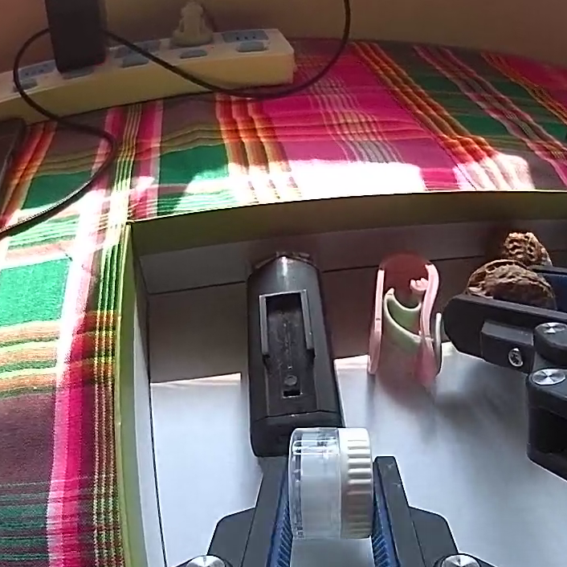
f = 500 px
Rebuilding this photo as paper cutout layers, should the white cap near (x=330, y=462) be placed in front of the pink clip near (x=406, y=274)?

Yes

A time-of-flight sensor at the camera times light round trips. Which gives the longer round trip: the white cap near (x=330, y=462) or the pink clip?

The pink clip

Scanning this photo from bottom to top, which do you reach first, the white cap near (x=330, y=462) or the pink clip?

The white cap

